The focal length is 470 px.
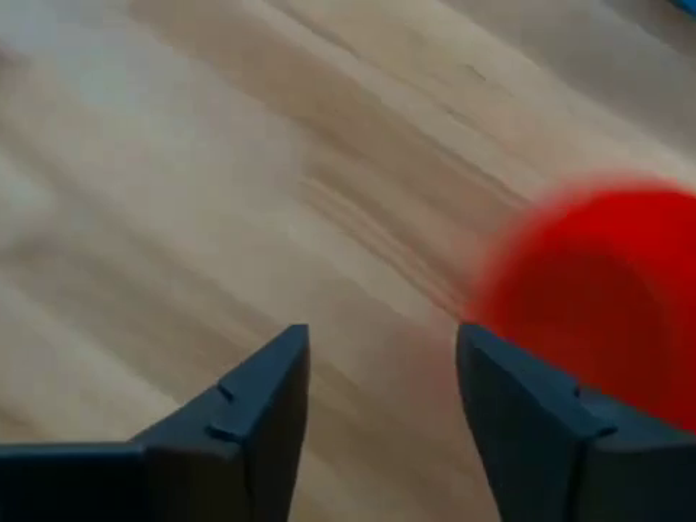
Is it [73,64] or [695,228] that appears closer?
[695,228]

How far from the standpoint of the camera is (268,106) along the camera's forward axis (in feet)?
0.72

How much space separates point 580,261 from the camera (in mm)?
207

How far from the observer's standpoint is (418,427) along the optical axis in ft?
0.69

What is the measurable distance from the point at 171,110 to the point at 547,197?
0.578 feet

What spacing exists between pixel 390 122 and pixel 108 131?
129mm

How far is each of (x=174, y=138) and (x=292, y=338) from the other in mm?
156

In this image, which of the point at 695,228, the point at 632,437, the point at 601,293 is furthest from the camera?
the point at 601,293

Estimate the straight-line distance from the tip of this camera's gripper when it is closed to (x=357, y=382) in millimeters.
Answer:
108

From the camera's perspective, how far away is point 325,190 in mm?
218

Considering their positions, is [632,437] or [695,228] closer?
[632,437]

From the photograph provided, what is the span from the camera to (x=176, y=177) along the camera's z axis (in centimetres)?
21.7

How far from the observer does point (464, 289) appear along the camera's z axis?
21.6cm

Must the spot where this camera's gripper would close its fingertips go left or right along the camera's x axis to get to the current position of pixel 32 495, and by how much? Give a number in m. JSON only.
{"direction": "left", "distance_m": 0.035}

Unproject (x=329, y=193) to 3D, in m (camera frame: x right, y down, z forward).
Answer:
(-0.008, -0.030, 0.218)

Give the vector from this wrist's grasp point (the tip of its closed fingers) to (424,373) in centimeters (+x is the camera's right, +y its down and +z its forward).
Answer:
(2.4, 3.0, 10.4)

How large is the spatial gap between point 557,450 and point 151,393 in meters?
0.18

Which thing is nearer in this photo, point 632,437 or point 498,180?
point 632,437

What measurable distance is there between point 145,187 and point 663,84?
24.5cm

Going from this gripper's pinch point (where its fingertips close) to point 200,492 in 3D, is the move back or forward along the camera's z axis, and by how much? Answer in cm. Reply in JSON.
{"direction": "back", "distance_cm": 6.4}

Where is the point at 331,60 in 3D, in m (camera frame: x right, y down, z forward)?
(-0.008, -0.093, 0.223)

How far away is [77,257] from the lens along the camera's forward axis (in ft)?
0.70

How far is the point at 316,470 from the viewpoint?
0.683 feet

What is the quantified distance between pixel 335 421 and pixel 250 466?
155 millimetres

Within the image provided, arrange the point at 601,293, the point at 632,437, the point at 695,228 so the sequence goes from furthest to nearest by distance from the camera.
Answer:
1. the point at 601,293
2. the point at 695,228
3. the point at 632,437

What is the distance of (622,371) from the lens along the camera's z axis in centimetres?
20.6

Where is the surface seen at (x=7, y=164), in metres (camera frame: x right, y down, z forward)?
(-0.153, -0.043, 0.214)
